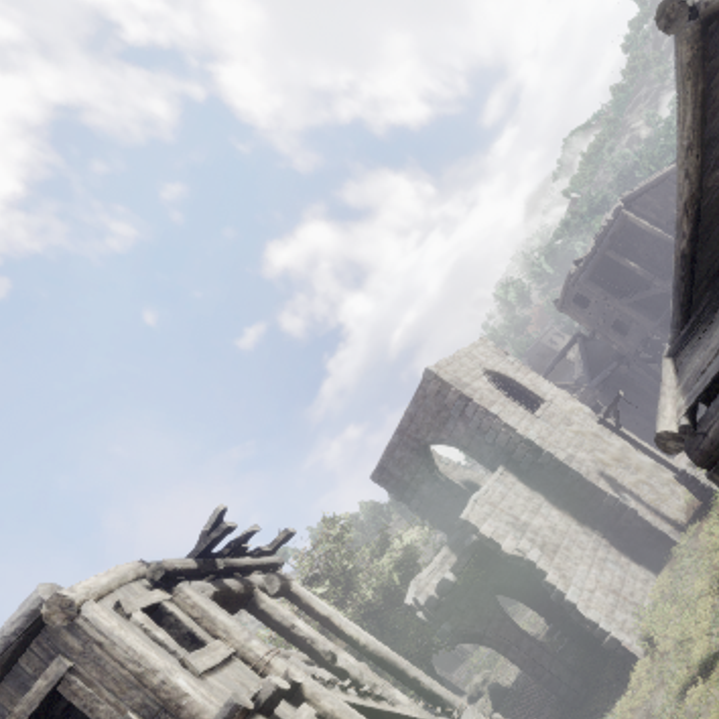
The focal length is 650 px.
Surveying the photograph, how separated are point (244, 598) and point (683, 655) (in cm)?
1205

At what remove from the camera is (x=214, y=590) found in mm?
11178

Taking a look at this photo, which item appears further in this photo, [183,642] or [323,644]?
[323,644]

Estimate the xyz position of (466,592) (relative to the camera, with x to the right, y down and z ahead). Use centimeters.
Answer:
(385, 830, 2220)

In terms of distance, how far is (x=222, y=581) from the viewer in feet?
38.6

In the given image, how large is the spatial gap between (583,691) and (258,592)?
1372cm

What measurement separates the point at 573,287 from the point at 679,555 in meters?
20.2

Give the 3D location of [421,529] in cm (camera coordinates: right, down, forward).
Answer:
(241, 637, 2370)

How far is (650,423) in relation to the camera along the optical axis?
36.4 m

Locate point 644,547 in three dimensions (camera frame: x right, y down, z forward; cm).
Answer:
(1059, 701, 2225)

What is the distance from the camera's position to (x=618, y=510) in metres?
22.5

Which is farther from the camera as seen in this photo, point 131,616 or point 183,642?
point 183,642

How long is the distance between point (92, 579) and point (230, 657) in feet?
7.37

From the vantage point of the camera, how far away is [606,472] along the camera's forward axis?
23831mm

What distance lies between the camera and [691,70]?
8589 millimetres

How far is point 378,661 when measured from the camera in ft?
45.6

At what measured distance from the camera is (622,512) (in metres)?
22.4

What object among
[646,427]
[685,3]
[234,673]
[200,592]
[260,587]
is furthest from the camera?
[646,427]

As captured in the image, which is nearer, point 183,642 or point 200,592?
point 183,642

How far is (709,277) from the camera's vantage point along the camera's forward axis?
32.2ft

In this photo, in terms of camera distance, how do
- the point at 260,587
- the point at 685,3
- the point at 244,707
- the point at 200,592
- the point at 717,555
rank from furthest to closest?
the point at 717,555, the point at 260,587, the point at 200,592, the point at 685,3, the point at 244,707

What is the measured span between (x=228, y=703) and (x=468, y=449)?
724 inches

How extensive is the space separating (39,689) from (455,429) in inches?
734
